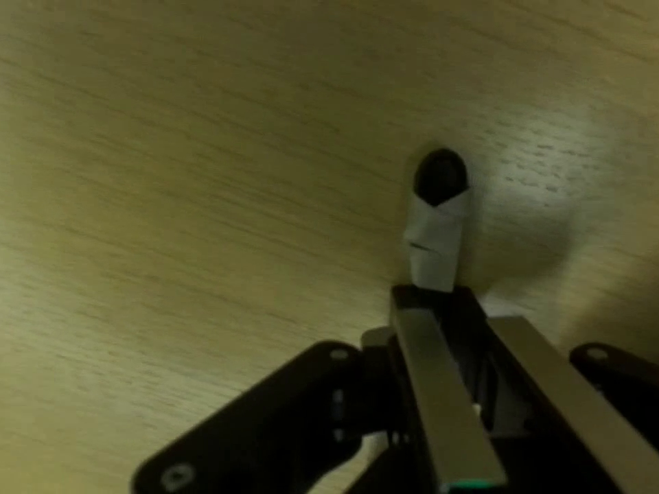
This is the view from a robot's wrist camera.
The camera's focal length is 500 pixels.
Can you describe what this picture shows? A black robot gripper is over a light wood-grain surface, with a small dark-tipped object wrapped in something whitish at the end of its fingers.
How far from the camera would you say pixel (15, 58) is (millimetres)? Around 159 mm.
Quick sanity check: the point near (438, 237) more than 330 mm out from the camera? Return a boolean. False
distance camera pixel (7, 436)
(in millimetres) Around 208 mm.
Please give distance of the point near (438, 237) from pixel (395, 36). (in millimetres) Around 61 mm.
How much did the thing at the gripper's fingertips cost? I can't tell its price from a photo.
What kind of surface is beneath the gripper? A light wood-grain surface
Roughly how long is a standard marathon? About 42 kilometres (26 miles)
